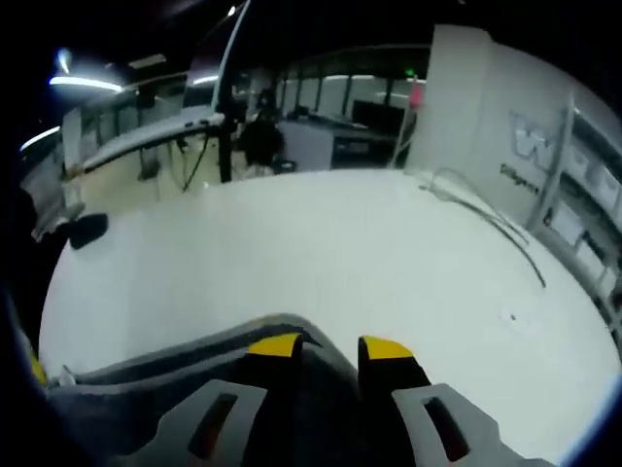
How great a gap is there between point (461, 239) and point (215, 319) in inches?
15.16

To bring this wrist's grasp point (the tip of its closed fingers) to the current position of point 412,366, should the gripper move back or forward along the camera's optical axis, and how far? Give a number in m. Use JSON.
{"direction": "back", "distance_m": 0.056}

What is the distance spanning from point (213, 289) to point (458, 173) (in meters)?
2.379

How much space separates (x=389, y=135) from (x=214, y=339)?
2.450 m

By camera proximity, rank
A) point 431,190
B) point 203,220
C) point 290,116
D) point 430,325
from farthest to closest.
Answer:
point 290,116 → point 431,190 → point 203,220 → point 430,325

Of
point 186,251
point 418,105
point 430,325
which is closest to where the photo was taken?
point 430,325

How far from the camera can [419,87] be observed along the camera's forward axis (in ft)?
5.496

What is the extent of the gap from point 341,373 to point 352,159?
2.105 m

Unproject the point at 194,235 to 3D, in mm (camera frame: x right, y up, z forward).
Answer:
(-159, 8, 219)

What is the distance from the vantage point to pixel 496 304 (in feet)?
0.639

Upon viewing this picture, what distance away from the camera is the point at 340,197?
1.183 feet

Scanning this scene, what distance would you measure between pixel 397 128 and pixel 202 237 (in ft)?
8.677

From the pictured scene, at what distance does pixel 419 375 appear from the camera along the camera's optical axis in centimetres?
6.5

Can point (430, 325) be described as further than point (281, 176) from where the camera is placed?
No

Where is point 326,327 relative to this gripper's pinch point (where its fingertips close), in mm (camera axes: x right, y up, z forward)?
(-9, -13, 28)

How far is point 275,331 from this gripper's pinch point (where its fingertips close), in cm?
5.1

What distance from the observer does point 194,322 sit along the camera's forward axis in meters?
0.135

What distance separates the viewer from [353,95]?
10.294 ft

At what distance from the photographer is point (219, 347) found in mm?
121

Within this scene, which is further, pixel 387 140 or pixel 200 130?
pixel 387 140

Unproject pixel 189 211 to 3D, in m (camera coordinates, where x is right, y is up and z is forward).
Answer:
(-0.202, 0.046, 0.259)

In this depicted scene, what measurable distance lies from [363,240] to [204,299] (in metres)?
0.197

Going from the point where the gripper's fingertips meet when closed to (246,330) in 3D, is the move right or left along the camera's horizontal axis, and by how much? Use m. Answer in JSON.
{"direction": "left", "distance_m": 0.069}

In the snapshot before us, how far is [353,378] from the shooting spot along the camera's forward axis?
0.115 metres

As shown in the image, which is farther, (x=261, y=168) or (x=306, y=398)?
(x=261, y=168)

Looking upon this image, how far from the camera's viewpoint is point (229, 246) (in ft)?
0.705

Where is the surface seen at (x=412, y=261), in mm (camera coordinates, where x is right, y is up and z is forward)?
(112, -24, 244)
